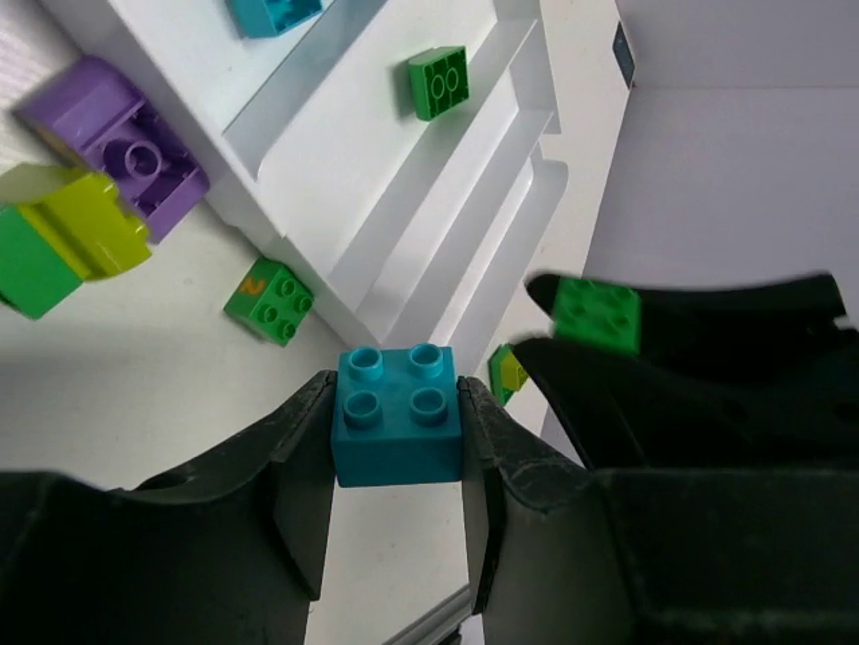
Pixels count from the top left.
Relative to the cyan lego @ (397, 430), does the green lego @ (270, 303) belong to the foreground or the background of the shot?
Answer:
the background
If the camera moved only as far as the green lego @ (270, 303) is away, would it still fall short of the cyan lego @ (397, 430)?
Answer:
no
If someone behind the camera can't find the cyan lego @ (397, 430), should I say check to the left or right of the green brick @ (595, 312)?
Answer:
left
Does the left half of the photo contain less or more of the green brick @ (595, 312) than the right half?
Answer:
less
